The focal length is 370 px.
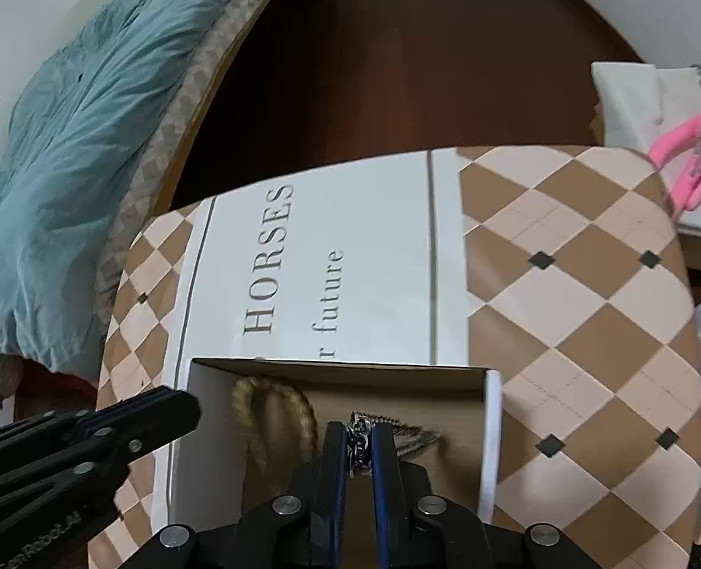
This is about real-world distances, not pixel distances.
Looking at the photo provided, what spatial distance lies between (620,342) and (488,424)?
0.124 metres

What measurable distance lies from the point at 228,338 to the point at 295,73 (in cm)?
127.1

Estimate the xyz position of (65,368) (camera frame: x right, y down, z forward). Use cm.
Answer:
(-36.8, 9.1, 35.7)

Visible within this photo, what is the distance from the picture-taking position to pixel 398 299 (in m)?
0.250

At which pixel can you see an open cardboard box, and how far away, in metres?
(491,412), 0.137 metres

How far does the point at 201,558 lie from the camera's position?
0.054 meters

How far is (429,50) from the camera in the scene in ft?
3.384

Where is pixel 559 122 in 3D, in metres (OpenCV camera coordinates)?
(0.524, -0.437, 0.765)

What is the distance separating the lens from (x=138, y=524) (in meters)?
0.257

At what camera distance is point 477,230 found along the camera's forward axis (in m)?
0.248

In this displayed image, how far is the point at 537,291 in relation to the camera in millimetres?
216

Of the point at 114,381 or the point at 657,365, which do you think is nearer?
the point at 657,365

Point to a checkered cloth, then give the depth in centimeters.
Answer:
[586, 293], 20.3 centimeters

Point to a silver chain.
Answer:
[361,441]

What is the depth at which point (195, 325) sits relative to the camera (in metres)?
0.313

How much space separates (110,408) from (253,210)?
24.4cm

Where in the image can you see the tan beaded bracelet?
(272, 412)

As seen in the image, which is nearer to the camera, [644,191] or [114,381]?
[644,191]

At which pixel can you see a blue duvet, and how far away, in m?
[82,163], 0.396 m

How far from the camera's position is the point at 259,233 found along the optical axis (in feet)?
1.061

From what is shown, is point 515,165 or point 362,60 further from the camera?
point 362,60

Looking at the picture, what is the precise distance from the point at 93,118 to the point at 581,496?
2.360 ft
